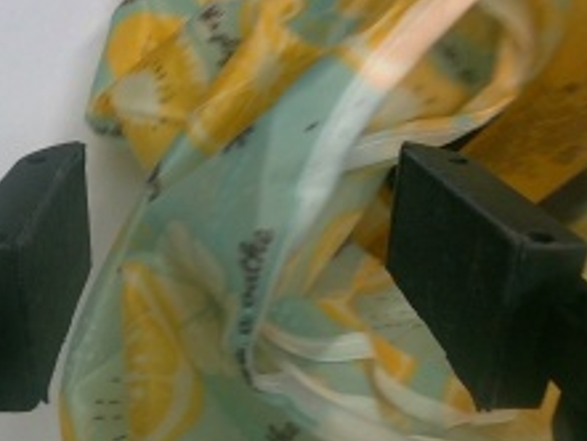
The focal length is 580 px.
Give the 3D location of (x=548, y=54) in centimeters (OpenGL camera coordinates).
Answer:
(5.7, 3.8, -13.9)

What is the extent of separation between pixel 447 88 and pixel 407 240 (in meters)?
0.041

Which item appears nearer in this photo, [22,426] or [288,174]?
[288,174]

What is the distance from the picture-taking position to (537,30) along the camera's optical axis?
13.5 centimetres

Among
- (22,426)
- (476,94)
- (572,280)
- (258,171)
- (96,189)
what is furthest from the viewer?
(96,189)

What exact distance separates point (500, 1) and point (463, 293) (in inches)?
2.78

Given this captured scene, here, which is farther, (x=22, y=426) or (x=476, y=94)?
(x=22, y=426)

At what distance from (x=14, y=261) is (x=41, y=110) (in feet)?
0.552

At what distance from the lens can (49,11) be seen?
24.6cm

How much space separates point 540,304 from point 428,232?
0.022m

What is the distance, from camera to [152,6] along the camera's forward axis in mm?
219

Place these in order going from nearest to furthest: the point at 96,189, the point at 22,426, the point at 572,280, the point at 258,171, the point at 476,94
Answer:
the point at 572,280, the point at 258,171, the point at 476,94, the point at 22,426, the point at 96,189

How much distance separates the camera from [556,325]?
0.277 ft

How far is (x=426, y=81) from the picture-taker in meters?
0.127

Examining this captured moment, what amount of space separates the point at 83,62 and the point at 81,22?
25mm

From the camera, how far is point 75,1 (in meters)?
0.255

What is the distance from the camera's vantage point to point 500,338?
0.086 metres

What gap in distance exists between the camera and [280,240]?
0.112 metres

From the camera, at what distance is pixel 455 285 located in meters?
0.095

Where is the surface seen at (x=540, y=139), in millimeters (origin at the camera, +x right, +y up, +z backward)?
(58, 20, -148)

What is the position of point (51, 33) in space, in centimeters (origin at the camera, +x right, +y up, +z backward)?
(-10.7, 8.3, -24.0)

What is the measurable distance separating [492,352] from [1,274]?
0.069 m
